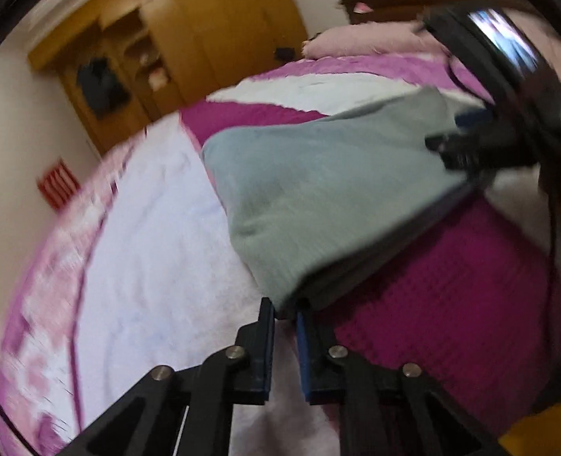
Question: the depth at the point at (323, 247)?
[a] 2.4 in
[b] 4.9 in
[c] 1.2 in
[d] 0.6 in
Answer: b

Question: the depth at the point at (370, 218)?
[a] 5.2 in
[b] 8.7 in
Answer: a

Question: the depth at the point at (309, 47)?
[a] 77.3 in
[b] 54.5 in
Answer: b

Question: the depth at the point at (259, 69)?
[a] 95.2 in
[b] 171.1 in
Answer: a

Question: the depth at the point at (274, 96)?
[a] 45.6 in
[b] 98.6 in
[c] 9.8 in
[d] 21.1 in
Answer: d

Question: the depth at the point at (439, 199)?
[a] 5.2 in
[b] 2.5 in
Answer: a

